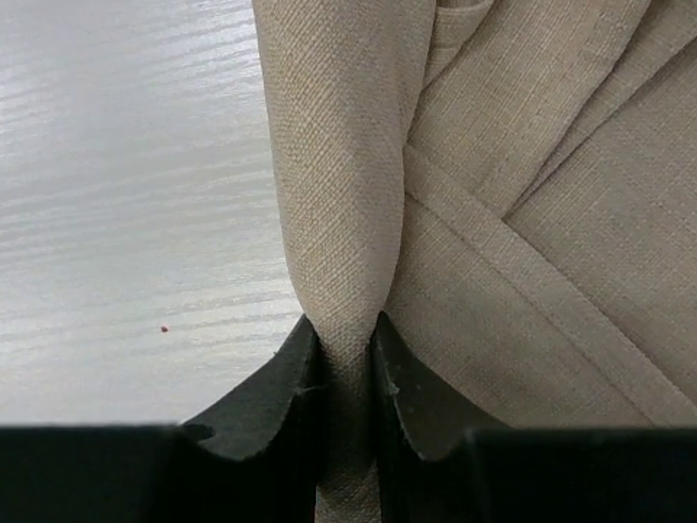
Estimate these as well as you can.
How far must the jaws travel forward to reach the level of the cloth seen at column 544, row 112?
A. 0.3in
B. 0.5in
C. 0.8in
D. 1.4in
D
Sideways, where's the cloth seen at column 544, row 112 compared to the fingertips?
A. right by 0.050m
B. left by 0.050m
A
